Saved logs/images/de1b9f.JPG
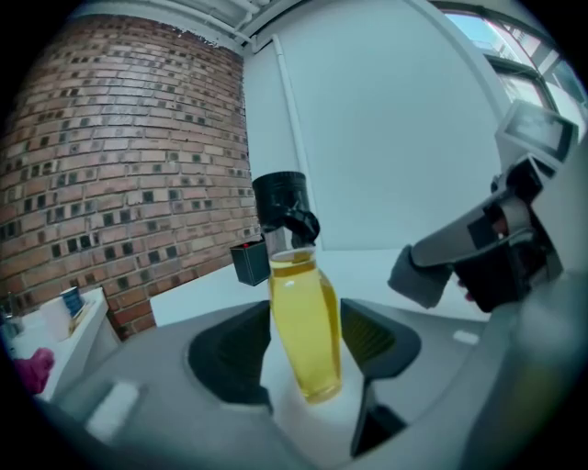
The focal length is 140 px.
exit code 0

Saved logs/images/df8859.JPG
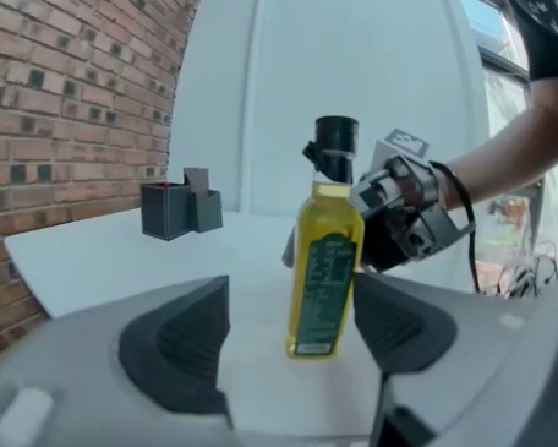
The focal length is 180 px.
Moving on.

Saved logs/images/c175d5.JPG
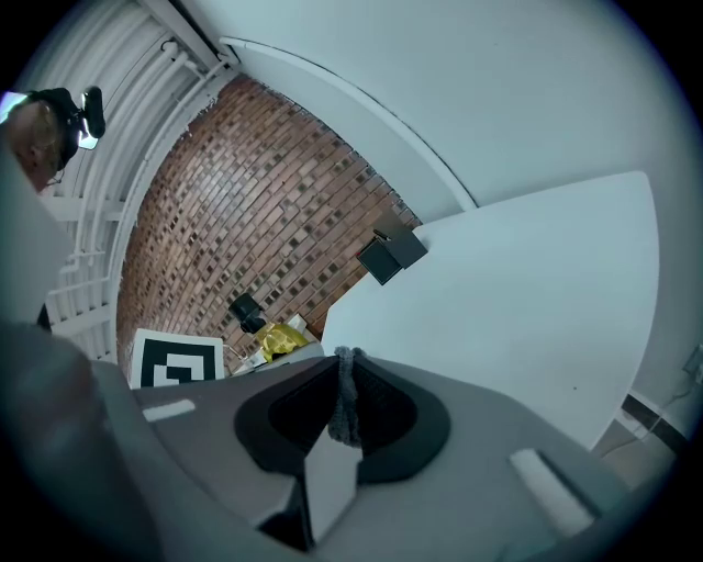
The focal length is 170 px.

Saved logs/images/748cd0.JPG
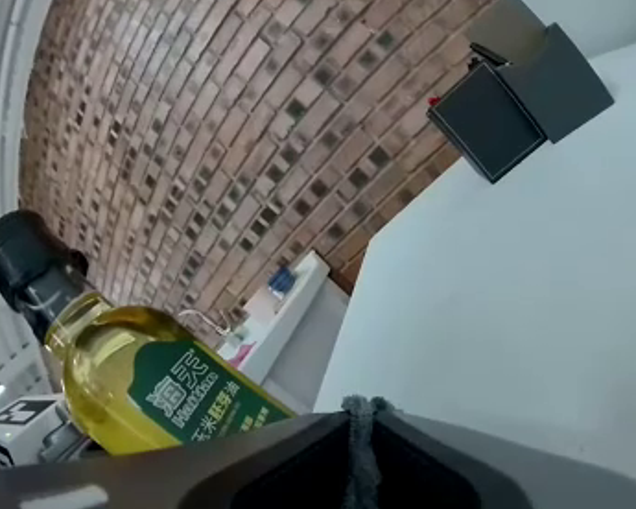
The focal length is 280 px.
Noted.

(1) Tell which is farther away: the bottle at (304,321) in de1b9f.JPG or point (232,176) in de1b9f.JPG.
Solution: Point (232,176) in de1b9f.JPG is farther.
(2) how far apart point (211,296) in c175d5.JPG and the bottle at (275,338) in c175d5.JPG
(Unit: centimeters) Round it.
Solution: Best guess: 104 centimetres.
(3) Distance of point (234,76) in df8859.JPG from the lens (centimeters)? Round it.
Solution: It's about 57 centimetres away.
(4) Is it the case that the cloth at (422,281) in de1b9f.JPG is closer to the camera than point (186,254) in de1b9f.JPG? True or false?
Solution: true
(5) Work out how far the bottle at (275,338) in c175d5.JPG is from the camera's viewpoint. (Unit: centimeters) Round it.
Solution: The depth is 18 centimetres.
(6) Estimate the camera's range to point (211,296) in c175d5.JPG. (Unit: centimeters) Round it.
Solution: That's 86 centimetres.
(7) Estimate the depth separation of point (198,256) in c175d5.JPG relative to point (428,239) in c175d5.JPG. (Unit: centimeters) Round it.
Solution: Roughly 34 centimetres farther from the camera.
